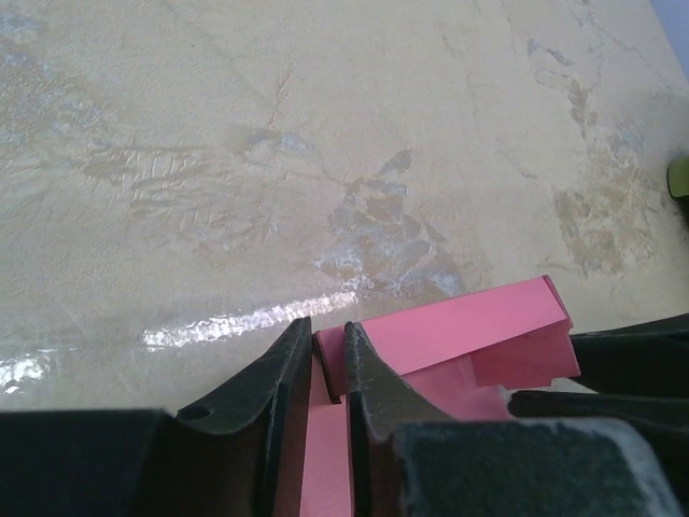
Q: Distance of the spot at pixel (202, 81) relative to the spot at pixel (101, 115) (mm)? Reply in plain English.
A: Somewhere around 60 mm.
Q: How far away from the viewer does the spot at pixel (107, 117) sit (mm)? Reply in plain English.
A: It's about 213 mm away.
Q: Determine whether the spot at pixel (14, 150) or the spot at pixel (202, 81) is closer to the camera. Reply in plain English.
A: The spot at pixel (14, 150) is nearer.
Q: What distance is the spot at pixel (101, 115) from the camera at (mm)? Reply in plain English.
A: About 213 mm.
Q: Does the spot at pixel (272, 329) sit beyond the 100 mm mark from the camera?
A: yes
Q: Distance between the spot at pixel (272, 329) and the spot at pixel (308, 223) please
In mm, please. Reply in plain English.
A: I get 66 mm.
Q: Could you tell me how far apart the spot at pixel (14, 150) and the spot at pixel (107, 117) really are (mm)? Reply in plain English.
A: About 43 mm, straight-line.
